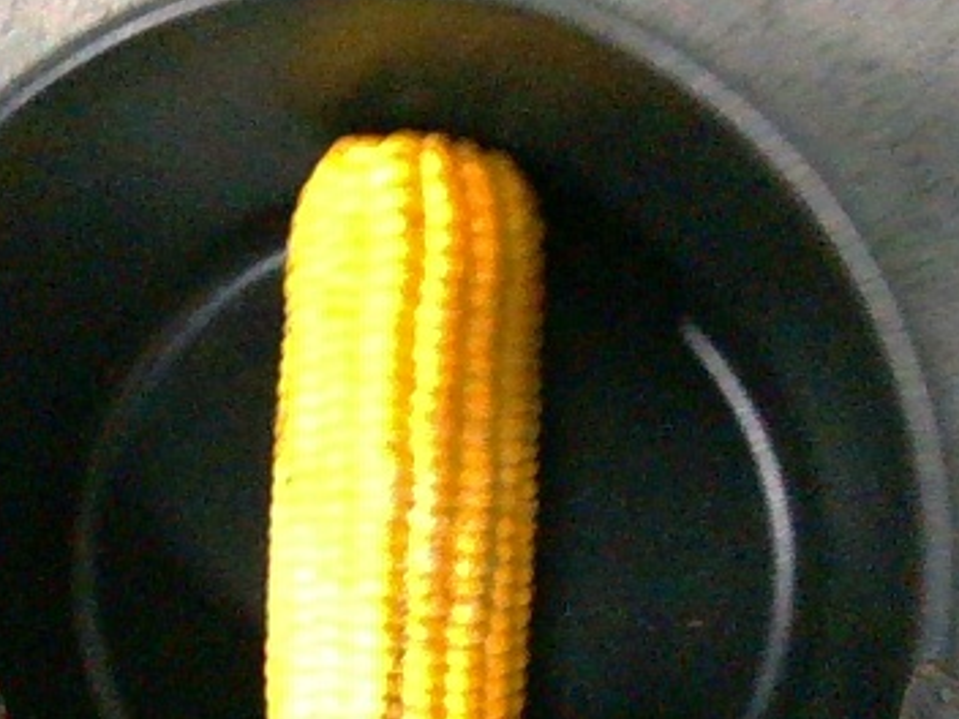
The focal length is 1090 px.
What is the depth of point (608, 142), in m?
0.17
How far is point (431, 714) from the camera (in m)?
0.18
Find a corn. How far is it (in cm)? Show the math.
Pixel: (407, 554)
Edges: (267, 567), (531, 583)
Size in the image = √((531 − 267)² + (583 − 567)²) = 264 px
Real size ≈ 4.7 cm
Distance from the camera = focal length × real size / size in the image = 1090 × 4.7 / 264 = 19.4 cm
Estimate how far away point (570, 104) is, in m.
0.17
